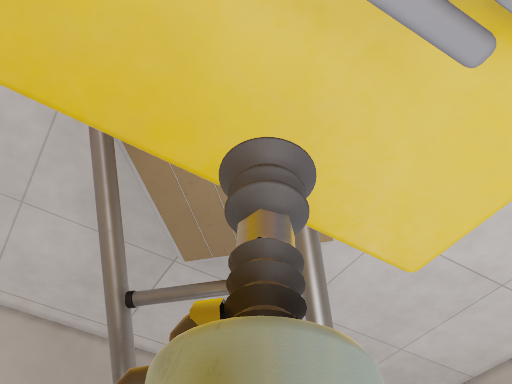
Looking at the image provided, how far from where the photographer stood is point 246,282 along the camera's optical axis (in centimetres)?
9.5

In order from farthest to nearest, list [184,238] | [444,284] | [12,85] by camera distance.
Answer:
[444,284], [184,238], [12,85]

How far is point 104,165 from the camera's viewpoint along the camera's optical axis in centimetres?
105.8

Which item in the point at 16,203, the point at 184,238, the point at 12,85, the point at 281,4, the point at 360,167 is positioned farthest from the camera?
the point at 16,203

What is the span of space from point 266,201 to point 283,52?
0.374 m

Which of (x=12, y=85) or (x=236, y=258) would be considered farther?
(x=12, y=85)

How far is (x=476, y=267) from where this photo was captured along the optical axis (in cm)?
176.5

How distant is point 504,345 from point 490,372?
0.207 m

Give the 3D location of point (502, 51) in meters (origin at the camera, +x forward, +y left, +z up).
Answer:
(0.451, -0.228, 0.130)

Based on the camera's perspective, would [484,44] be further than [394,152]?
No

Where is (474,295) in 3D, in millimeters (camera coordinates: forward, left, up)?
(1877, -840, -398)

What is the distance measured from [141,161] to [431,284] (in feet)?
3.894

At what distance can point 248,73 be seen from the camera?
18.66 inches

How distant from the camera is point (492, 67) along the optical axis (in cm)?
46.2

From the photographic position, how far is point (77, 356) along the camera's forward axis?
204.4 cm

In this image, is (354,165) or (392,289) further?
(392,289)

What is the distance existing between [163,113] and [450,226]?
374mm

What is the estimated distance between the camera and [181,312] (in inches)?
79.20

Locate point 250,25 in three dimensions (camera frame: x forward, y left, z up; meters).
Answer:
(0.442, 0.005, 0.151)

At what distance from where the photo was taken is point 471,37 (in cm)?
30.9

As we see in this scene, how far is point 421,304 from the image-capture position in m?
1.926

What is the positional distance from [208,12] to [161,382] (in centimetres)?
41.1

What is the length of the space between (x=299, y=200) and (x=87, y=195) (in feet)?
5.160
